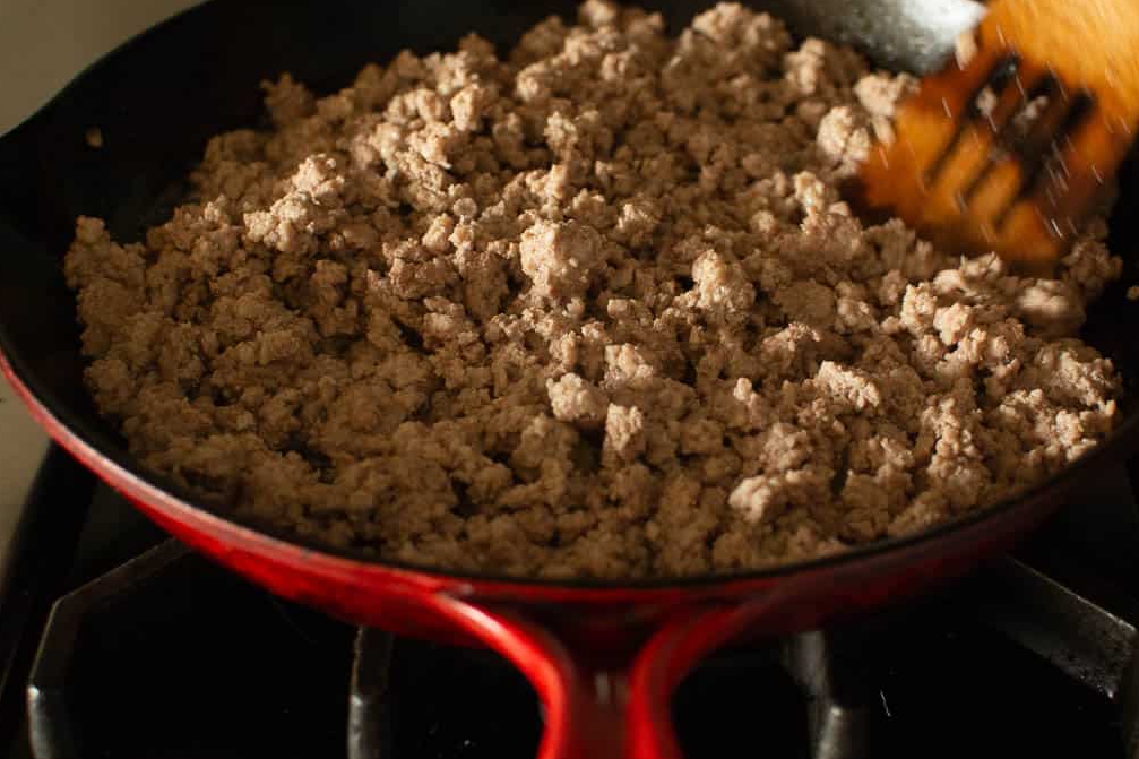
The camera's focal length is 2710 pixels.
### Depth estimate for the browned ground meat, please.
The browned ground meat is at a depth of 25.8 in.

### What's the depth to pixel [551, 315]?
From the look of it, pixel [551, 315] is 25.5 in from the camera.

### what's the real distance the browned ground meat at pixel [585, 313] to the cast iron burner grate at pixel [742, 712]
Between the browned ground meat at pixel [585, 313] and the cast iron burner grate at pixel [742, 712], the distance is 4.3 in.

### Range to the spatula head?
The scene depth at the spatula head is 27.1 in.

### Estimate the real-world distance between the spatula head at pixel [997, 156] and pixel [120, 657].
As the crow flies, the spatula head at pixel [997, 156] to pixel [120, 657] is 9.9 in.

### delta depth pixel [681, 40] vs pixel [1012, 374]?
The extra depth of pixel [681, 40] over pixel [1012, 374] is 5.3 in.

